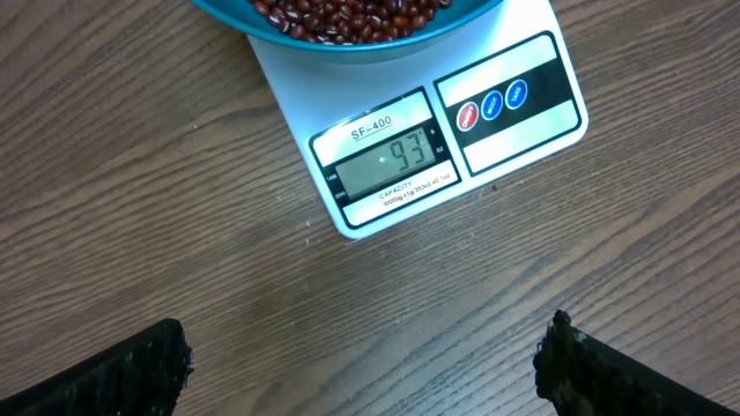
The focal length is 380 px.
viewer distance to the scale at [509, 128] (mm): 204
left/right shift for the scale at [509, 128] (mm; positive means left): -76
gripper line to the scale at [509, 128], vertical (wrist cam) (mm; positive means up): 21
